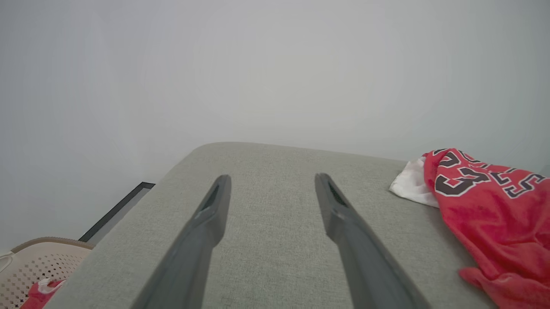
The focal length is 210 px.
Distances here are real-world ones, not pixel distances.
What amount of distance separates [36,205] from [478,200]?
914 millimetres

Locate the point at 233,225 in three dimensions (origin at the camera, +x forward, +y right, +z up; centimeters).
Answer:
(27.9, -5.2, -10.2)

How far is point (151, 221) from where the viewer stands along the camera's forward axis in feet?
0.964

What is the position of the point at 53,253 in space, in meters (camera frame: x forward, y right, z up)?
(0.494, -0.543, -0.261)

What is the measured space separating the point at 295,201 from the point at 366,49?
0.418 metres

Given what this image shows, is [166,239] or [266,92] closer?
[166,239]

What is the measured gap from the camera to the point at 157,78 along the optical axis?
615mm

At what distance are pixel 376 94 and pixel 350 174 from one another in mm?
276

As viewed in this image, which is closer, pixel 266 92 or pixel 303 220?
pixel 303 220

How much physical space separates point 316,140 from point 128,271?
20.06 inches

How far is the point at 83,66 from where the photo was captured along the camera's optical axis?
1.867ft

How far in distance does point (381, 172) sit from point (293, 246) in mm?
242

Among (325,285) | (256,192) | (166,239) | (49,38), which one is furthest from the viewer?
(49,38)

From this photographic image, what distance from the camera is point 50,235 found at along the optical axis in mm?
551

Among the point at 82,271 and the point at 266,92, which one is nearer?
the point at 82,271

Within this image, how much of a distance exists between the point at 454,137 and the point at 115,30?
0.989m

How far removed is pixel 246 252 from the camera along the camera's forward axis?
24.6 centimetres

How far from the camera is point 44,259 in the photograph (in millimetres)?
487

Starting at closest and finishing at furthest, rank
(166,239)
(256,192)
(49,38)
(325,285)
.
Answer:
(325,285)
(166,239)
(256,192)
(49,38)

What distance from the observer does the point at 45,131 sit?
51.2cm

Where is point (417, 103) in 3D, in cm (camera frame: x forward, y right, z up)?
(54.2, 38.1, 11.9)

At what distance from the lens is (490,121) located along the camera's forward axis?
0.537 metres

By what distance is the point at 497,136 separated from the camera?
21.68 inches
